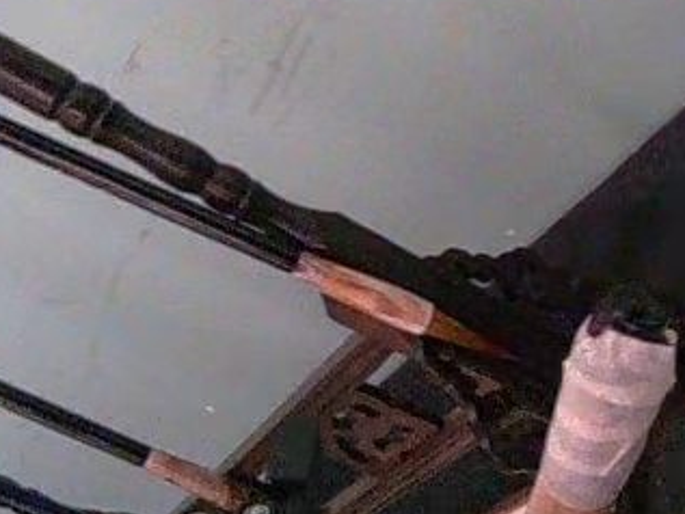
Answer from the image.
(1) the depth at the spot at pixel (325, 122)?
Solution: 0.420 metres
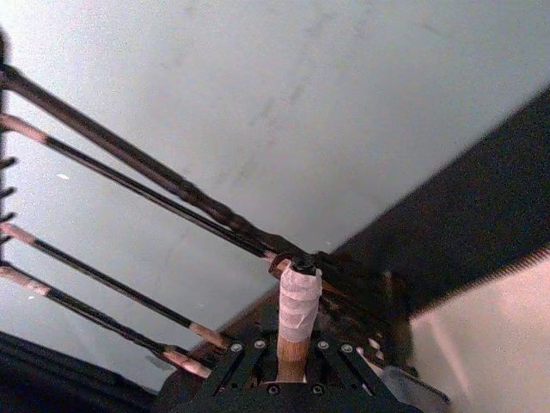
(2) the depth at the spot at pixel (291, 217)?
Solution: 0.440 metres
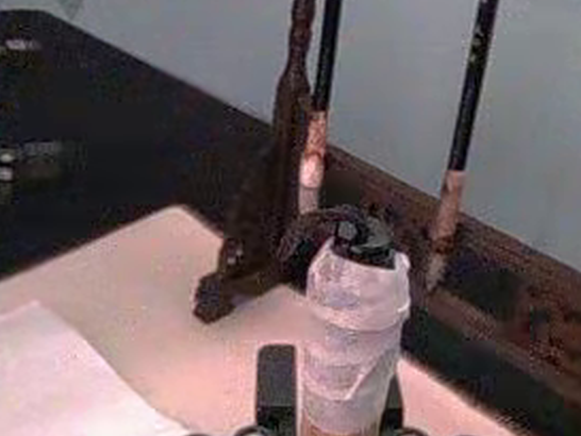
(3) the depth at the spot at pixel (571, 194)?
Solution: 0.538 metres
